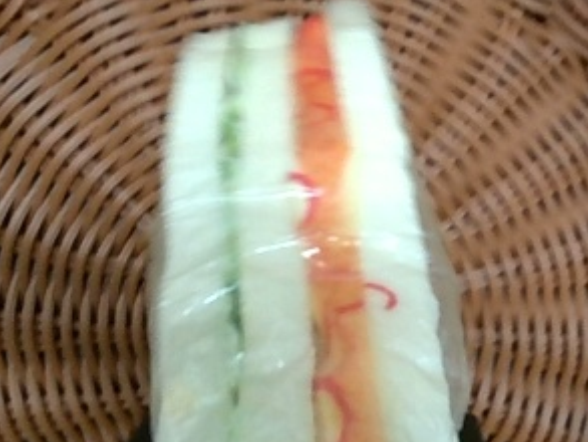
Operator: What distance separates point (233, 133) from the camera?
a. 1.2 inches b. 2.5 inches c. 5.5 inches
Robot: c.
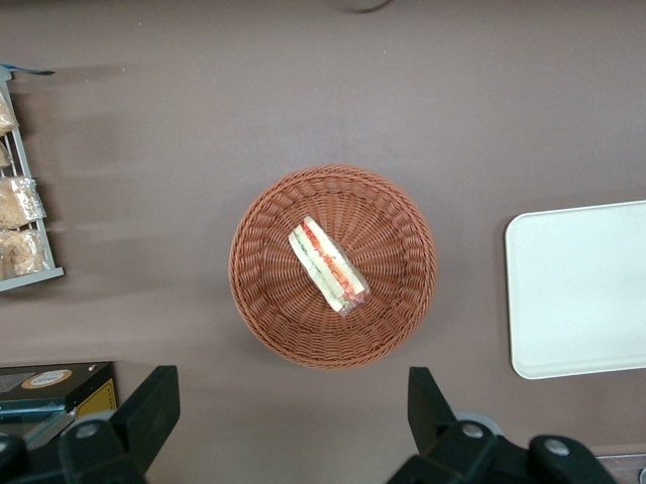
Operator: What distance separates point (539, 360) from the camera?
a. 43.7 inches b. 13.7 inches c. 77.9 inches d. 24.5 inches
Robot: d.
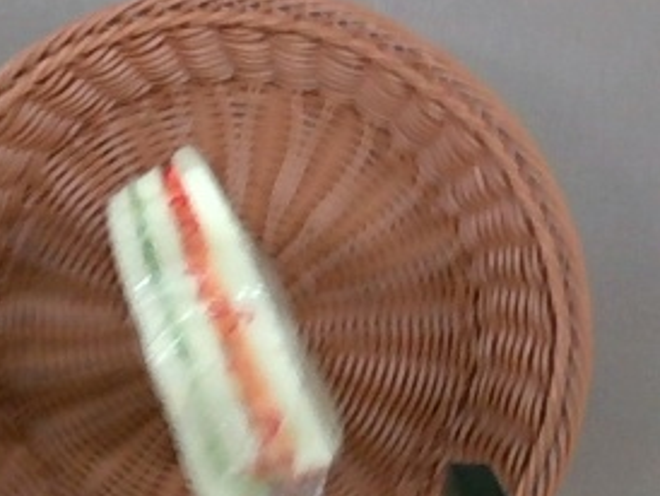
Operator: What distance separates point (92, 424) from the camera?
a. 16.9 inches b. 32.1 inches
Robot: a.
